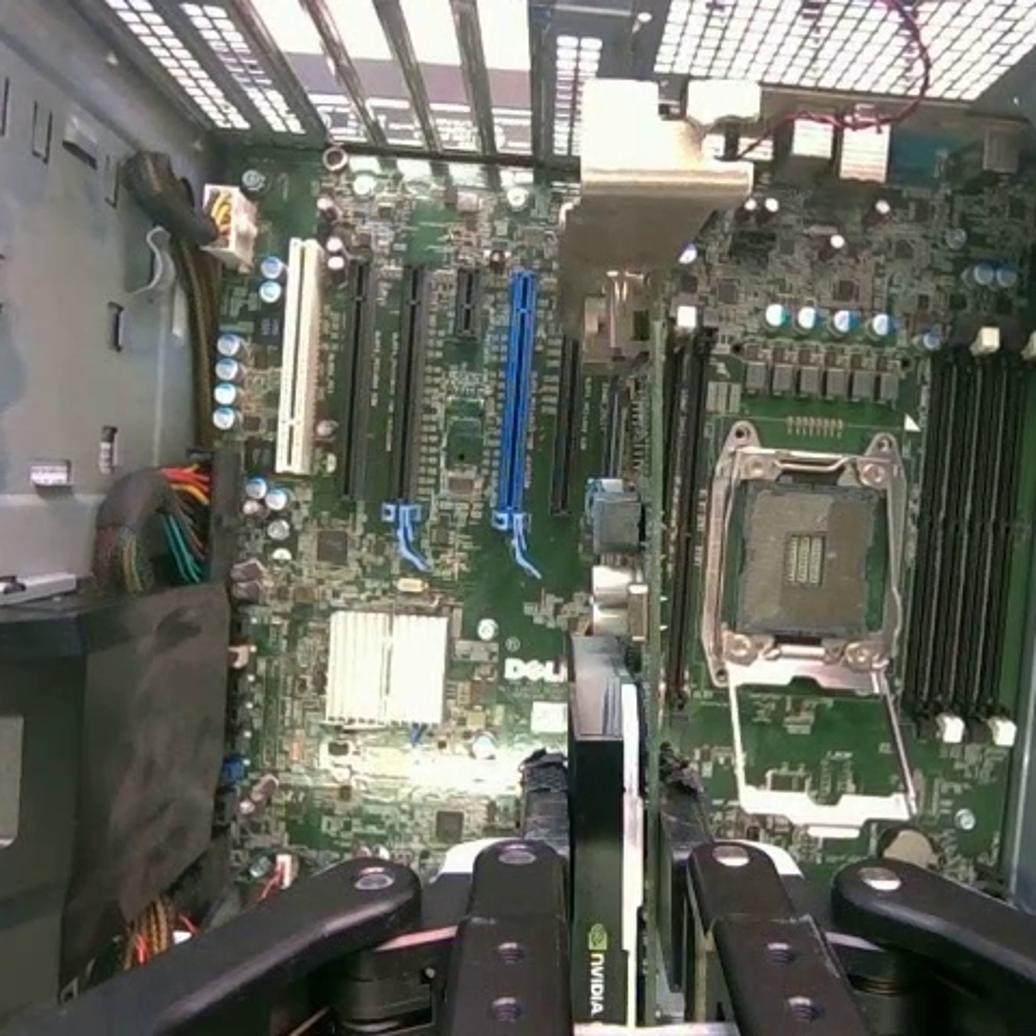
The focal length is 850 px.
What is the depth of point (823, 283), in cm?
32.7
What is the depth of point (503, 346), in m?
0.325
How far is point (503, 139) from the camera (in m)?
0.302
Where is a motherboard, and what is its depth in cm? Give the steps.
Location: (445, 469)
Edges: (247, 509), (1030, 506)
Span in pixels = sqrt((1030 - 247)^2 + (509 - 506)^2) = 783 px
True span ≈ 30.2 cm
Depth = focal length * true span / span in pixels = 850 * 30.2 / 783 = 32.8 cm
